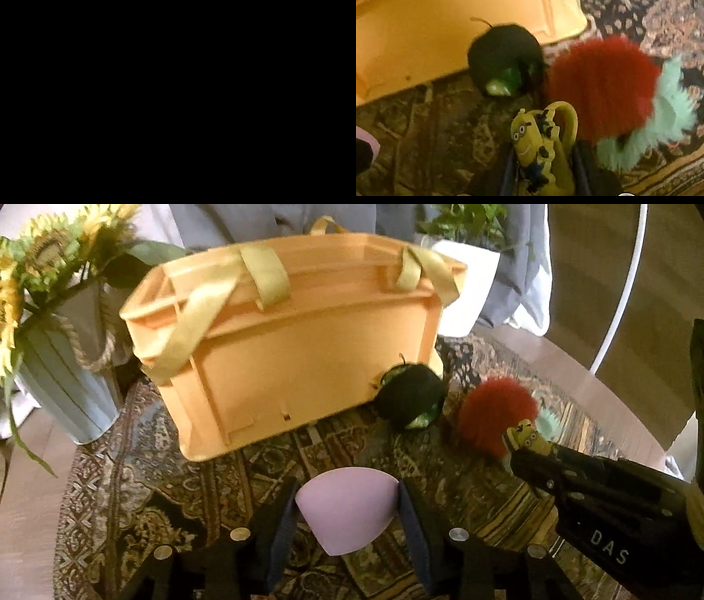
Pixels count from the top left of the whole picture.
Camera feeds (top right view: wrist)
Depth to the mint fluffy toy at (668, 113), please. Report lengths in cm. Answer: 15.3cm
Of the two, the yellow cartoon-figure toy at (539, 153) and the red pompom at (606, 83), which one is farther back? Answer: the red pompom
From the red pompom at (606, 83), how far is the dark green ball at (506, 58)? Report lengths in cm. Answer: 8.0cm
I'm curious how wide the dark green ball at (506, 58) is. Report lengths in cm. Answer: 6.1cm
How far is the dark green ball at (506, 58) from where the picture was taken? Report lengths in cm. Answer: 20.3cm
